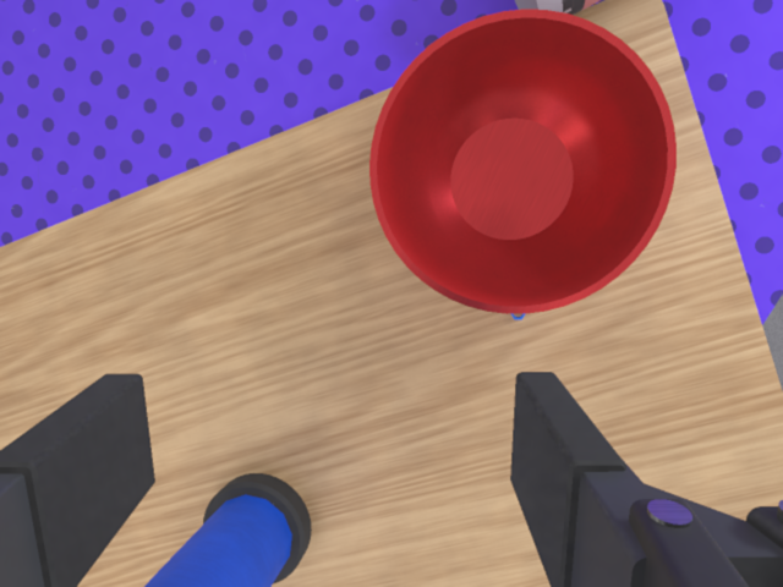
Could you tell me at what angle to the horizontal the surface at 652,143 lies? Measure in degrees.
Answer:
81 deg
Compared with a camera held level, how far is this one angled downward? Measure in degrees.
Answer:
78 deg
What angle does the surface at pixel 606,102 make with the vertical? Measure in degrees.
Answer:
33 deg
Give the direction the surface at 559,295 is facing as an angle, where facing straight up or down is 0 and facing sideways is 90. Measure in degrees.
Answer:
82 deg
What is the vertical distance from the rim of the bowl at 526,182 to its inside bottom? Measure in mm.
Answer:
72 millimetres
